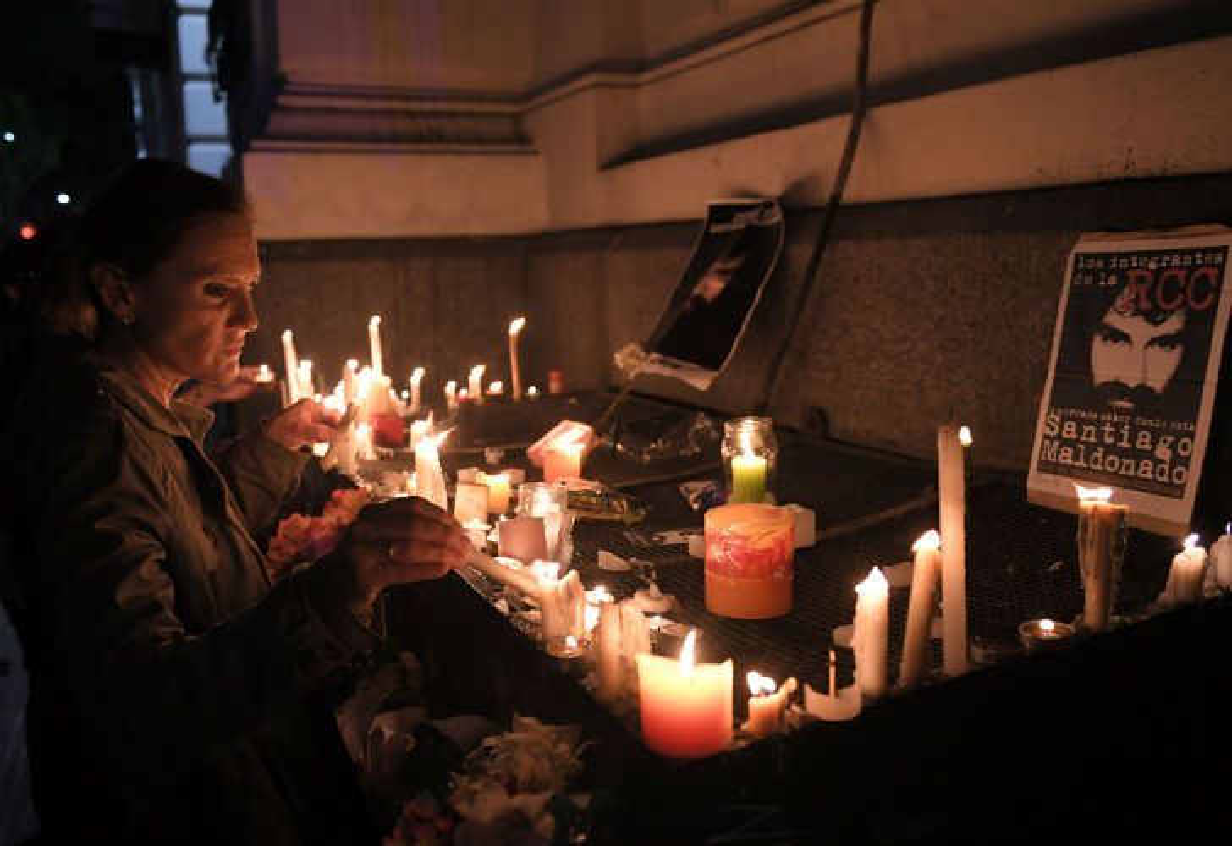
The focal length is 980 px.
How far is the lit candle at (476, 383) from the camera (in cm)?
482.4
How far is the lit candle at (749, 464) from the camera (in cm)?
286.1
